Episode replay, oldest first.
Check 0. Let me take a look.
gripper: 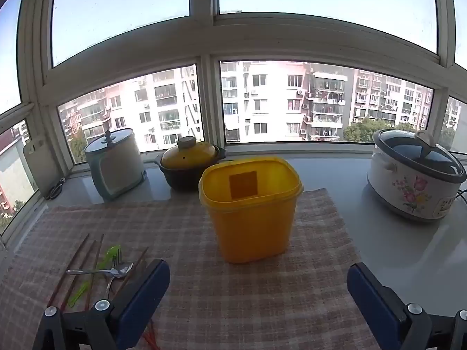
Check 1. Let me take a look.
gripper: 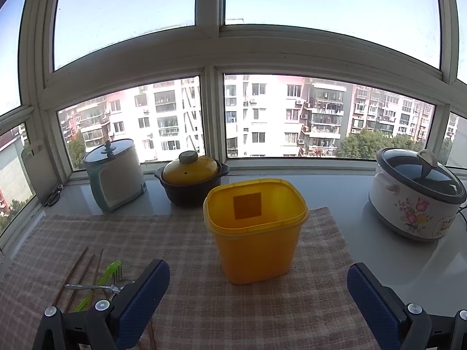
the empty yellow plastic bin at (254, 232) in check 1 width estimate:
13.1 centimeters
